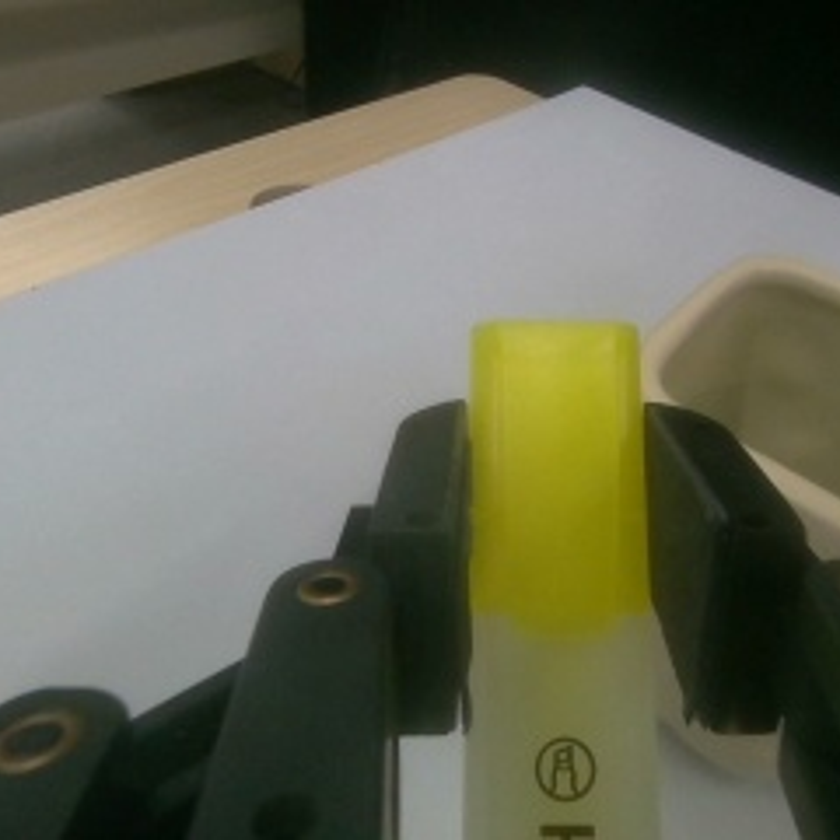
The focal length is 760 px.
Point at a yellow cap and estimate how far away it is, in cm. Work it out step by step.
Pixel: (558, 397)
Endpoints: (554, 322), (561, 630)
Apparent span = √((561 - 554)² + (630 - 322)²) = 308 px
Real span ≈ 3.5 cm
Depth = focal length × real span / apparent span = 760 × 3.5 / 308 = 8.6 cm
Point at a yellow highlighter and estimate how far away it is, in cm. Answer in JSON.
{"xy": [561, 743], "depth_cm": 8.1}
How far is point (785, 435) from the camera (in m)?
0.227
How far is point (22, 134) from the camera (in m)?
1.658
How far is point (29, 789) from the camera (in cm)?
5.1
